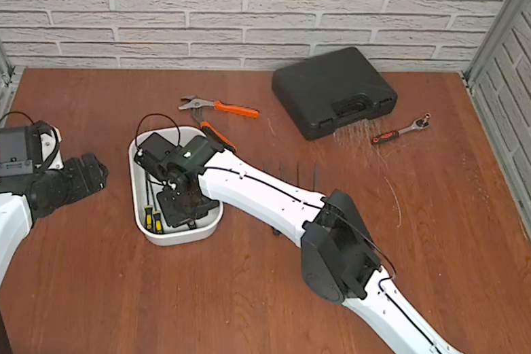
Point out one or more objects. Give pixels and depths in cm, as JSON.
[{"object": "black plastic tool case", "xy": [350, 87], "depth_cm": 114.8}, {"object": "orange handled pliers", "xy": [195, 102], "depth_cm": 116.1}, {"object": "red handled ratchet wrench", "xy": [421, 123], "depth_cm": 111.5}]
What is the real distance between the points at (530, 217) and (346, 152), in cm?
40.4
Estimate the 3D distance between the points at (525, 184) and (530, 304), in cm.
29.5
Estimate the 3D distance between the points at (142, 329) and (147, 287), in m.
0.073
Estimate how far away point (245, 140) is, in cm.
110.5
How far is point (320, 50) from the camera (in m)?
1.218
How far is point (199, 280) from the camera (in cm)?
90.3
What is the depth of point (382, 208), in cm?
99.2
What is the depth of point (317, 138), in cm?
110.3
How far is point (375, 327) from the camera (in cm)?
66.0
